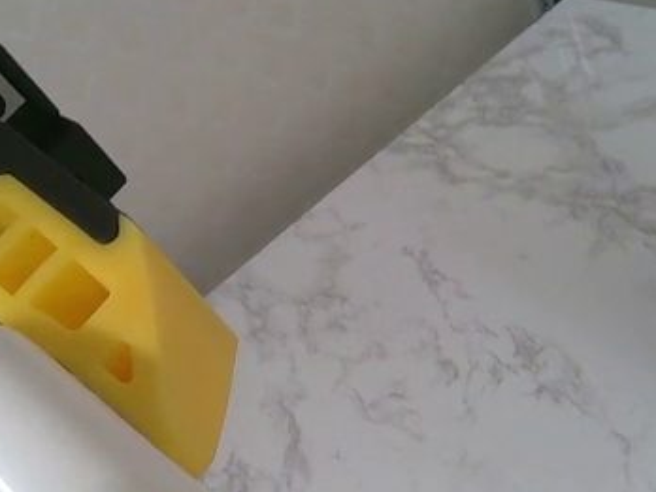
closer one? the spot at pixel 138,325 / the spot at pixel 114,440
the spot at pixel 114,440
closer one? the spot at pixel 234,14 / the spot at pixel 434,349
the spot at pixel 434,349
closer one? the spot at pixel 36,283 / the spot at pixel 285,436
the spot at pixel 36,283
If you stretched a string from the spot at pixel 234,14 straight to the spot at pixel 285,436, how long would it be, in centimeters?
approximately 39.9cm
